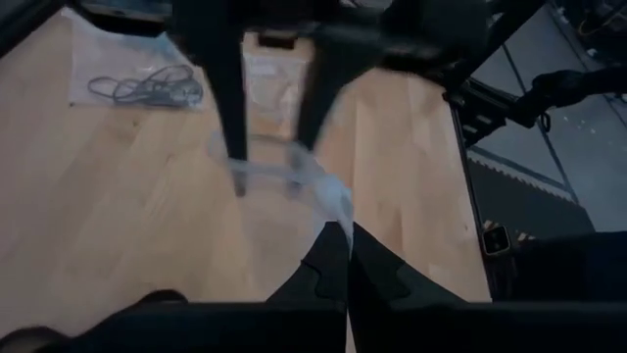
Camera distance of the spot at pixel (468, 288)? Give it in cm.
47.9 cm
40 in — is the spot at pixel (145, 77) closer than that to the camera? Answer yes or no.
Yes
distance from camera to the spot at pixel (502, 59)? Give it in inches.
126.4 in
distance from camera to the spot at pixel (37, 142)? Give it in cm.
33.8 cm
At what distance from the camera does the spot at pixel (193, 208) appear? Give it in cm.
37.0 cm
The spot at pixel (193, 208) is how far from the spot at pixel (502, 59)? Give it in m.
3.721 m
